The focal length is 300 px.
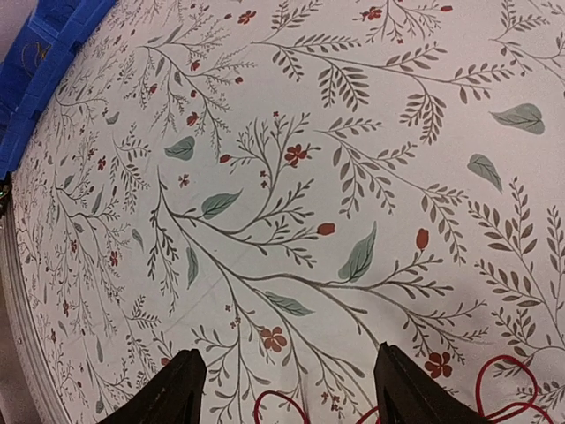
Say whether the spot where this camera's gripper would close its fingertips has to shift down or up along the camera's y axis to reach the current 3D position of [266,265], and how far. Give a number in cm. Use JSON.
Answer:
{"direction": "up", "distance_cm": 2.1}

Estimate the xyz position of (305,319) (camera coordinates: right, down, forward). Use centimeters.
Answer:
(1.2, 5.8, 15.3)

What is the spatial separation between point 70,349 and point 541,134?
0.445 meters

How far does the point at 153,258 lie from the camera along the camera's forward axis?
0.210 metres

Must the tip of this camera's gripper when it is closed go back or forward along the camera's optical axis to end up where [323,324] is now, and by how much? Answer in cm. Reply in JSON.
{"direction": "forward", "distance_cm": 5.5}

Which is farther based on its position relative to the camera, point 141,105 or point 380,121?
point 141,105

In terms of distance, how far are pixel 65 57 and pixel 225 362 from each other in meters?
0.542

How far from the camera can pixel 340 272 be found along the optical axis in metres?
0.150

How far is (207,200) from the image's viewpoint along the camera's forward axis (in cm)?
19.6

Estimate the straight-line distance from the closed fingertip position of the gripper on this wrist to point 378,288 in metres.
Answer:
0.067

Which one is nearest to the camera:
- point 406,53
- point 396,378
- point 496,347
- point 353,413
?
point 396,378

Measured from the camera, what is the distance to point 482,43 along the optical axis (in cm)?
13.3

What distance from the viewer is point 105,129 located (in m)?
0.280

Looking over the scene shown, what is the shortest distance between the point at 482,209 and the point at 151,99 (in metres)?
0.273

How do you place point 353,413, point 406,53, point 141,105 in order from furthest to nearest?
point 141,105
point 406,53
point 353,413

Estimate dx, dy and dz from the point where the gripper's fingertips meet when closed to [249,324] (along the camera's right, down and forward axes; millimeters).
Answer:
(-21, 15, 73)

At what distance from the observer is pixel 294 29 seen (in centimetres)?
19.2

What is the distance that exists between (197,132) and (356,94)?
0.117 meters

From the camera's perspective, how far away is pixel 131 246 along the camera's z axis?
0.224m

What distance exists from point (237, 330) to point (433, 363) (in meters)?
0.111

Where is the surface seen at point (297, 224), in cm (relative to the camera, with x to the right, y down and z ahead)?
(0.7, 0.8, 16.5)

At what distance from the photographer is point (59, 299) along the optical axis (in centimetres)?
27.5

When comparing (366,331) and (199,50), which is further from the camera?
(199,50)

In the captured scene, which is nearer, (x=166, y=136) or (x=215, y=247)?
(x=215, y=247)

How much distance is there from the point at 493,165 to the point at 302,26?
157mm

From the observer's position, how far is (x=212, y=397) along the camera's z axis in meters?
0.169

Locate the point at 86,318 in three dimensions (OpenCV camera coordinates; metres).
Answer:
(-0.196, 0.108, 0.242)
